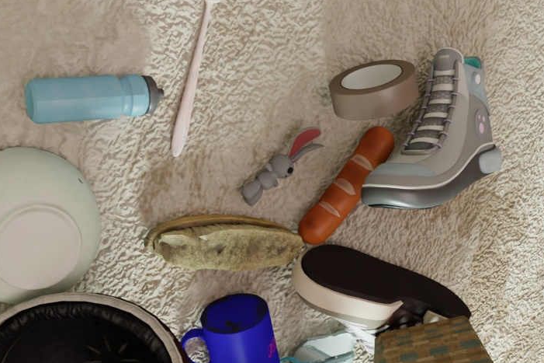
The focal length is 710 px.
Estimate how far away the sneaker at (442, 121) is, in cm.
81.2
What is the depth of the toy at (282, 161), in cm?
79.8
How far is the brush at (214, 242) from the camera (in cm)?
79.2
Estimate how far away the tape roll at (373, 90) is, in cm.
78.1
